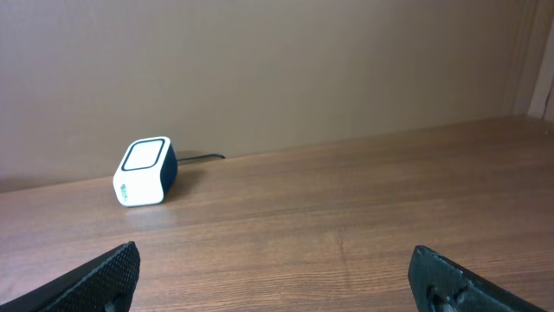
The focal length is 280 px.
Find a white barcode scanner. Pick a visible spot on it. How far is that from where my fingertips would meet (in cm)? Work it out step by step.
Where the fingertips would meet: pixel (273, 258), depth: about 9.5 cm
White barcode scanner: pixel (144, 174), depth: about 49.0 cm
Ahead = object depth - fingertip depth = 49.0 - 9.5 = 39.5 cm
Right of the fingertips: about -22.6 cm
Down from the fingertips: about 0.0 cm
Straight-line distance = sqrt(ahead^2 + right^2 + down^2) = sqrt(39.5^2 + (-22.6)^2 + 0.0^2) = 45.5 cm
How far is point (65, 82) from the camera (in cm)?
56.9
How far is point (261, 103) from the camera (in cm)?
59.5
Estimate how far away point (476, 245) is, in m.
0.314
